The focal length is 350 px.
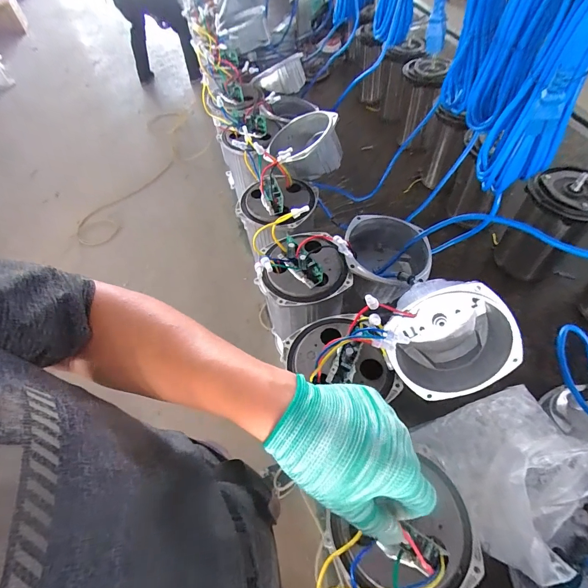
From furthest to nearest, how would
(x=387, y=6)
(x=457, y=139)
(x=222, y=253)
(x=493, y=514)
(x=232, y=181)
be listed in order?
(x=222, y=253) → (x=232, y=181) → (x=457, y=139) → (x=387, y=6) → (x=493, y=514)

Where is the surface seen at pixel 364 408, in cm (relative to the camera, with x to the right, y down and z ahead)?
(5.5, 8.9, 27.1)

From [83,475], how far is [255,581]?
0.225 meters

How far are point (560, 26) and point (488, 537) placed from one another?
2.060ft

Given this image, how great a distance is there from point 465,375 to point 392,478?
235mm

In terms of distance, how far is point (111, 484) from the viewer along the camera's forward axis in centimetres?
22.5

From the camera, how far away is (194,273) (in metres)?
2.123

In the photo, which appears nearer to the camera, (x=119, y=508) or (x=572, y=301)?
(x=119, y=508)

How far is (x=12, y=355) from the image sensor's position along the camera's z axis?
0.821 ft

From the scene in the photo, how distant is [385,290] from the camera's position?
0.510m

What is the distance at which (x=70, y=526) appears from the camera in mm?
191

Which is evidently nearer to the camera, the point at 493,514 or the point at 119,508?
the point at 119,508

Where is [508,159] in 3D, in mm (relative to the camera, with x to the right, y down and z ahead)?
(292, -183, 472)

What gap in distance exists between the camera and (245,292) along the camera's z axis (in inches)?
79.07

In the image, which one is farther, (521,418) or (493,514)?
(521,418)

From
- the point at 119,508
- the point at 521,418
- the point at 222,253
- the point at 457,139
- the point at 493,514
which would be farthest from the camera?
the point at 222,253

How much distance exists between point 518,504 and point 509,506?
0.011 metres

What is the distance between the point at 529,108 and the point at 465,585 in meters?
0.515

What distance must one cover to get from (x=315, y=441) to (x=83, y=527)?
145 mm

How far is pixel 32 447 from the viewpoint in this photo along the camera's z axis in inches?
7.59

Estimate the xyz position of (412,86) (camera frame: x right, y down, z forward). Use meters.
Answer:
(0.307, -0.538, 0.895)

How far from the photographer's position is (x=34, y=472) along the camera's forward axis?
0.611ft

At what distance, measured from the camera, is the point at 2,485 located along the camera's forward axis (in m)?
0.170
